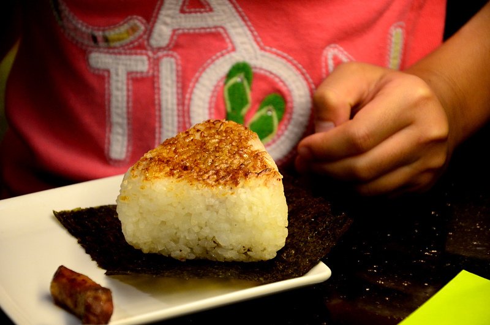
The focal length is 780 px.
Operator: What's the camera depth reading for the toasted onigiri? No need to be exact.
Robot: approx. 0.37 m
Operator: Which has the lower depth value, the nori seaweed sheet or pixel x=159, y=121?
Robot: the nori seaweed sheet
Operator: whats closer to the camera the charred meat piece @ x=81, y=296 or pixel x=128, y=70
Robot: the charred meat piece @ x=81, y=296
